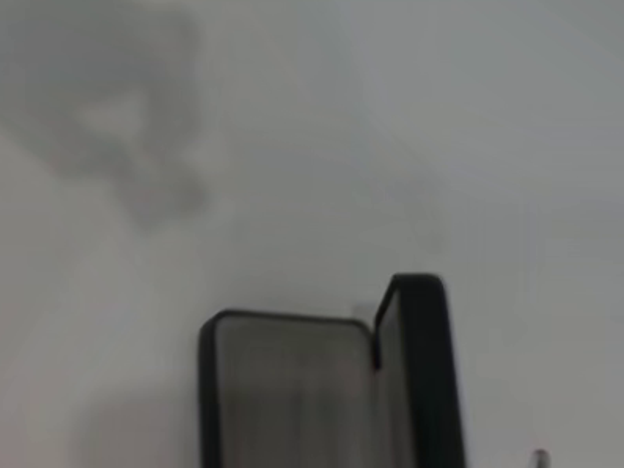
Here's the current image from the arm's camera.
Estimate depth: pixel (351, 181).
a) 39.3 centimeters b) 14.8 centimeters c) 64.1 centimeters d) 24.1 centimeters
a
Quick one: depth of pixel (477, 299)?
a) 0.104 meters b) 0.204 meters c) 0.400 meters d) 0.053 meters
c
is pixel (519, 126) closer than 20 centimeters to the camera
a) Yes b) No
b
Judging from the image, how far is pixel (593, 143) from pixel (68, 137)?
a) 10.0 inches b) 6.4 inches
a
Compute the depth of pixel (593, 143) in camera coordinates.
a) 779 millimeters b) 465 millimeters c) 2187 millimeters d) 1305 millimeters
b
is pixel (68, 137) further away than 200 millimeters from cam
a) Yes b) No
a
